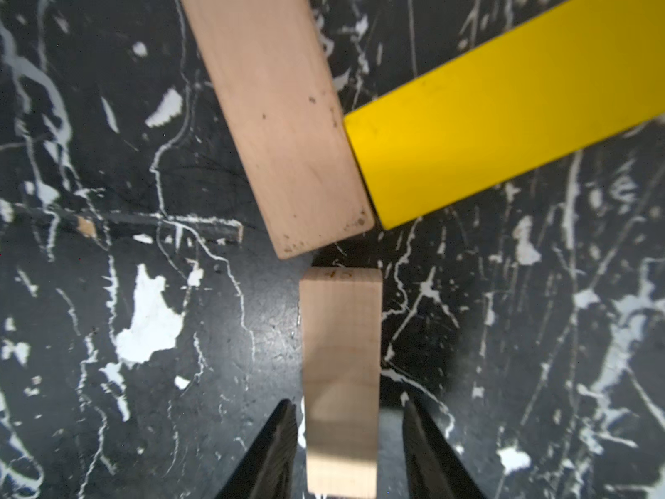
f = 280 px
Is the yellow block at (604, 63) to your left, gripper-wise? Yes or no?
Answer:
no
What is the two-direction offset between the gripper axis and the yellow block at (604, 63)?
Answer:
0.056 metres right, then 0.095 metres up
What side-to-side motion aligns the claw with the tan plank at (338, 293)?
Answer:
0.004 metres left
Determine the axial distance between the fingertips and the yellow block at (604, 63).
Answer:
around 0.011 metres
